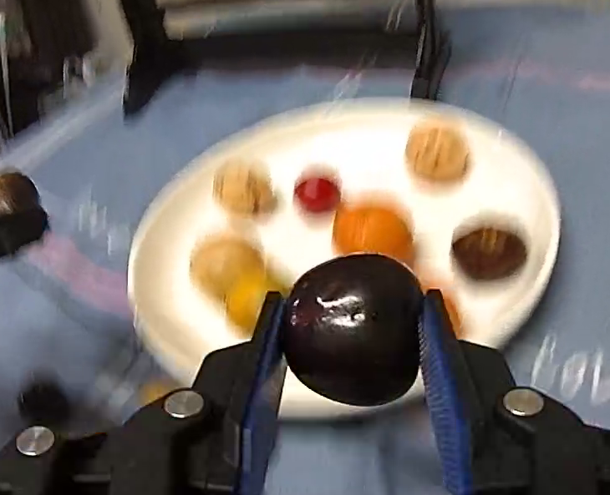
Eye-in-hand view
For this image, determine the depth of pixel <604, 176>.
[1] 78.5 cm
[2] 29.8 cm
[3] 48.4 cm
2
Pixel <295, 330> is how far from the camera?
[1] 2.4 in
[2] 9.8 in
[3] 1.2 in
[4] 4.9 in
4
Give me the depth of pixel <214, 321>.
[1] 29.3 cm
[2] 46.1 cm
1
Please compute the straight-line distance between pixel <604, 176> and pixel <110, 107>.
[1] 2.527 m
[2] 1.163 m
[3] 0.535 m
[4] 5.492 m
3
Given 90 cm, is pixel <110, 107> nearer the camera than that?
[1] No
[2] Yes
2
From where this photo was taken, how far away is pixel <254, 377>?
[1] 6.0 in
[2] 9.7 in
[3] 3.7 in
3
